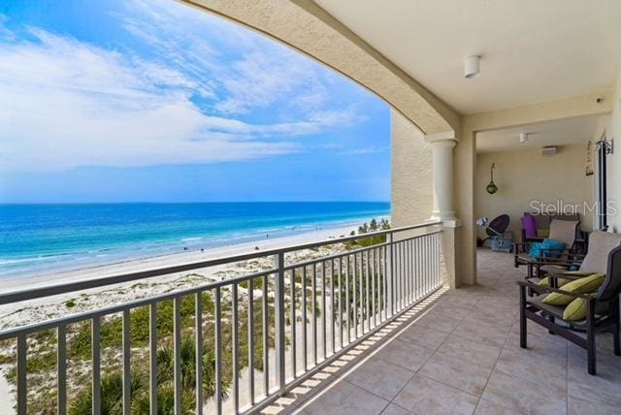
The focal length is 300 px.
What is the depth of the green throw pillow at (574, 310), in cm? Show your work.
Endpoints: (563, 310), (587, 310)
Real span ≈ 16.7 cm
Span in pixels = 587 - 563 = 24 px
Depth = focal length * real span / span in pixels = 300 * 16.7 / 24 = 208.8 cm
